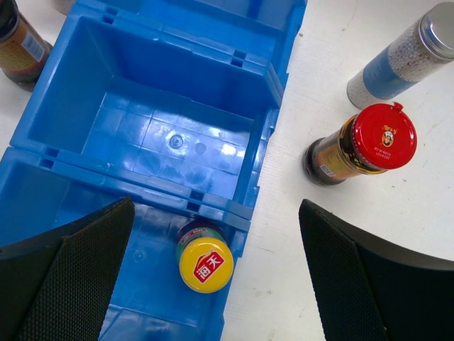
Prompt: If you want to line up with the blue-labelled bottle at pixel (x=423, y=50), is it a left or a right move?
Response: Right

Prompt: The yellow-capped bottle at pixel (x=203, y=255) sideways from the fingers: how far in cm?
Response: Left: 0.8 cm

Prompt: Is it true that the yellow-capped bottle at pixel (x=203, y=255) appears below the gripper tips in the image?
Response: Yes

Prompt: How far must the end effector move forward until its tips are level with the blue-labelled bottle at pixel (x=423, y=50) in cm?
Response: Approx. 20.7 cm

